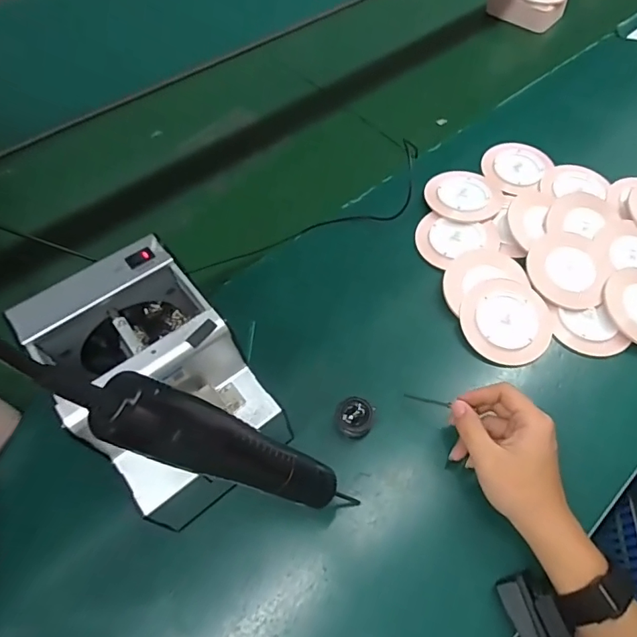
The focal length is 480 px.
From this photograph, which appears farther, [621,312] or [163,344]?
[621,312]

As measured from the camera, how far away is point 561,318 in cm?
50.7

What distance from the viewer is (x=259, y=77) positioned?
0.759m

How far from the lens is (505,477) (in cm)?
39.0

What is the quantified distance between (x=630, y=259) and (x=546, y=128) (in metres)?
0.352

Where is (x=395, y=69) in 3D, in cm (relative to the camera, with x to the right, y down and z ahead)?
(12.7, -40.9, 75.1)

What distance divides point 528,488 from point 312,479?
17.7 centimetres

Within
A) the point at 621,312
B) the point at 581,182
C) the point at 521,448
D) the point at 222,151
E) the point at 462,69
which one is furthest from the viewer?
the point at 462,69

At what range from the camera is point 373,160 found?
0.680m

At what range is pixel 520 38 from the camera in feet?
2.654

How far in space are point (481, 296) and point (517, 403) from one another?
0.506ft

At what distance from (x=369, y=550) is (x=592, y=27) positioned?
1.185 m

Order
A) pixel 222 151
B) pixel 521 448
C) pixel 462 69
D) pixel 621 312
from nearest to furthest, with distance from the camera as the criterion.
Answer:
1. pixel 521 448
2. pixel 621 312
3. pixel 222 151
4. pixel 462 69

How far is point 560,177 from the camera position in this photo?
60.5 centimetres

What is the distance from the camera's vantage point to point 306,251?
23.13 inches

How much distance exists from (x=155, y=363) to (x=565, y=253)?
1.501 feet

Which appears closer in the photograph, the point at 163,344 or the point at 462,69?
the point at 163,344

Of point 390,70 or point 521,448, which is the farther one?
point 390,70

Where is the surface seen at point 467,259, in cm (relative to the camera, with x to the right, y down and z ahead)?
(17.7, -7.1, 54.5)

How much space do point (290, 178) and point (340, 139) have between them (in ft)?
0.342

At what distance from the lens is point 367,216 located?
600mm

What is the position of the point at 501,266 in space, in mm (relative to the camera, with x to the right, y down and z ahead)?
(215, -62, 537)

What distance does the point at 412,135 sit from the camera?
2.269 ft
